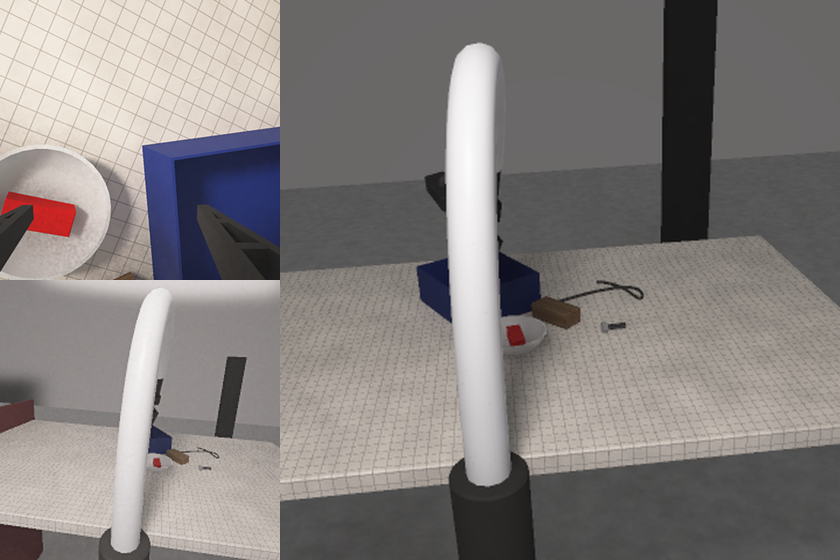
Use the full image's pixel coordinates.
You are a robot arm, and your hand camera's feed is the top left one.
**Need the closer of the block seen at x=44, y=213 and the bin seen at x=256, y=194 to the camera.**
The block

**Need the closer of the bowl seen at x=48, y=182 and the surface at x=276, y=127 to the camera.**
The bowl seen at x=48, y=182

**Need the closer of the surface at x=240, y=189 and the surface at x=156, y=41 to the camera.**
The surface at x=156, y=41

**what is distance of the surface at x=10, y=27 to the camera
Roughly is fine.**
223 millimetres

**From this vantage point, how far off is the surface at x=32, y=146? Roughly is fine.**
210 millimetres

